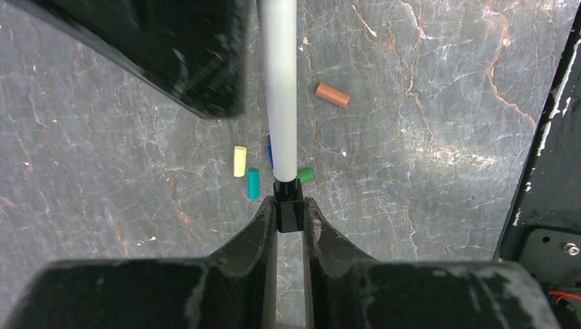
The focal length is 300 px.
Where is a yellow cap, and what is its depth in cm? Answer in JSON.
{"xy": [239, 161], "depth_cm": 30.5}
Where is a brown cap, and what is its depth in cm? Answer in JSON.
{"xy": [331, 94], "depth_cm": 26.8}
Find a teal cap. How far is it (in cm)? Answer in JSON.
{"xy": [253, 184], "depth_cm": 31.0}
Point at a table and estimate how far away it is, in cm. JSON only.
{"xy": [425, 172], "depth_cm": 28.1}
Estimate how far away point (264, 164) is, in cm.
30.9
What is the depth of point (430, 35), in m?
0.248
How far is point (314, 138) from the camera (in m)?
0.292
